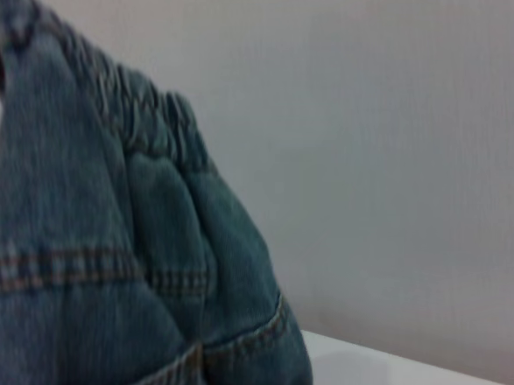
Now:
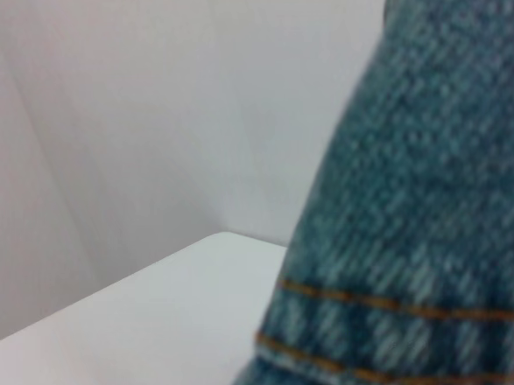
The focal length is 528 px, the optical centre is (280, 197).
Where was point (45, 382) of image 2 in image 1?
out of view
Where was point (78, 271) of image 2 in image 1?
out of view
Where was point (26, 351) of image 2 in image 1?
out of view
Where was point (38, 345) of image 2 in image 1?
out of view
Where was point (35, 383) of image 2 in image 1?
out of view
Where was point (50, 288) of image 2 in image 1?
out of view
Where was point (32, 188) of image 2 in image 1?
out of view
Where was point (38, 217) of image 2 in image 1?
out of view
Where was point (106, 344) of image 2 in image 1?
out of view
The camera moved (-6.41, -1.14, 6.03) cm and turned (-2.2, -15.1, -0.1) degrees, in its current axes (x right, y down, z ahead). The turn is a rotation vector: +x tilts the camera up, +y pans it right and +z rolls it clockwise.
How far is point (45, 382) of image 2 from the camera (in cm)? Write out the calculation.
In image 1: out of view, so can't triangulate
Depth ≈ 49.7 cm
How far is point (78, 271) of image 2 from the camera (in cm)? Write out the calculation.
In image 1: out of view, so can't triangulate
Depth ≈ 115.7 cm
